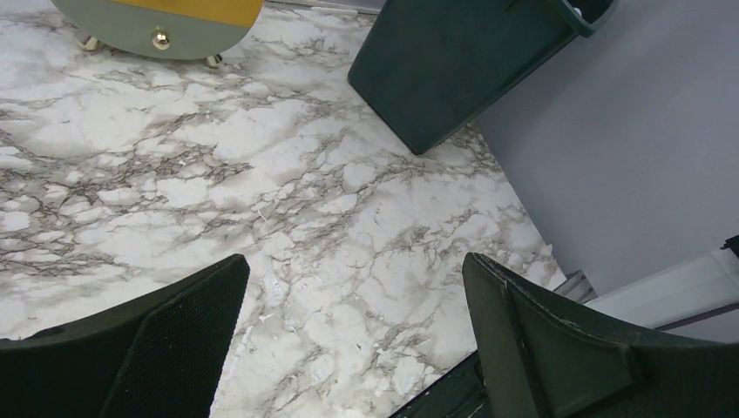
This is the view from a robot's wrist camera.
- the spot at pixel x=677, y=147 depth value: 647 mm.
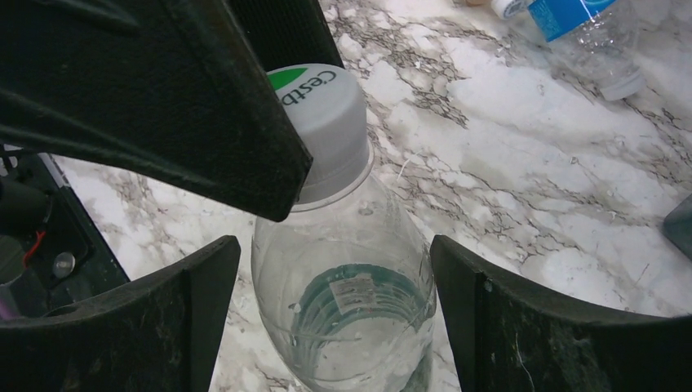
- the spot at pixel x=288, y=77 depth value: 77 mm.
